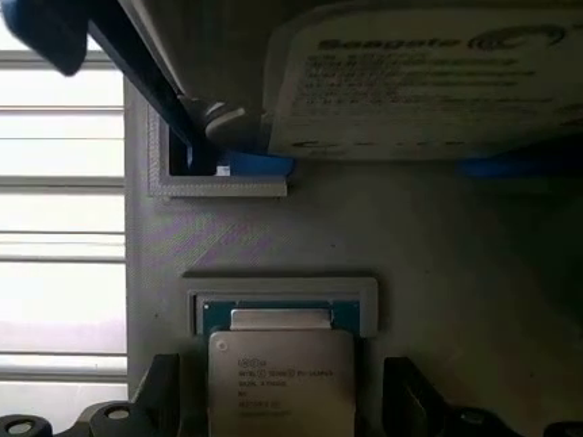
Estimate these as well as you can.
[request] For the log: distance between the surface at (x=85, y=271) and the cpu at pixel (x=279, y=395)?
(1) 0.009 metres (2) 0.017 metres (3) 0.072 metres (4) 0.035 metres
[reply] 3
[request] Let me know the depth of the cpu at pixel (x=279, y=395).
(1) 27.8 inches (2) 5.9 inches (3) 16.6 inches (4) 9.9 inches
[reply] 2
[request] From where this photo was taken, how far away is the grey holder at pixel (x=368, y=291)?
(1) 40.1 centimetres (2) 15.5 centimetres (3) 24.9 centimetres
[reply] 2
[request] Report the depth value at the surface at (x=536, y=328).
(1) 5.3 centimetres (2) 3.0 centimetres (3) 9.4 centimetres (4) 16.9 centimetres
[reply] 4
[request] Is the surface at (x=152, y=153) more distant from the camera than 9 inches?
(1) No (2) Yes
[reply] 1
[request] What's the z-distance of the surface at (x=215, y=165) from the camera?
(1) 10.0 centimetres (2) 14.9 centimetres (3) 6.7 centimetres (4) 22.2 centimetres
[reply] 2
